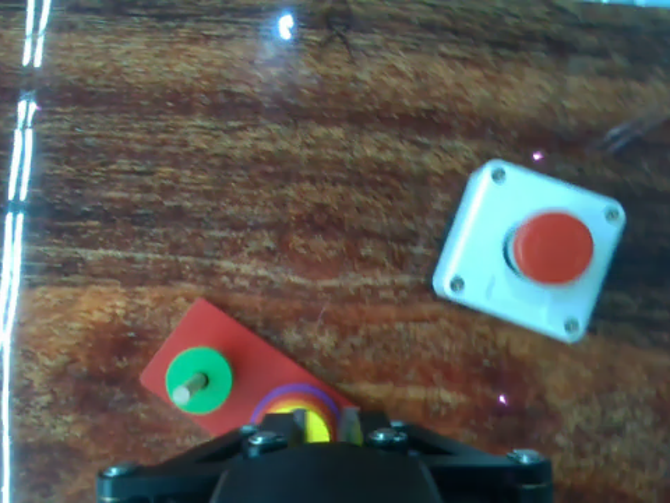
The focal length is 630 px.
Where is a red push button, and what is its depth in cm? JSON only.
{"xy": [553, 238], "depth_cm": 27.0}
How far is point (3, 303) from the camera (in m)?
0.36
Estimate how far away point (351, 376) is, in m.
0.36
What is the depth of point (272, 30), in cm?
36.9
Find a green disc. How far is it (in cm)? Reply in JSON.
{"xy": [197, 361], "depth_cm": 32.3}
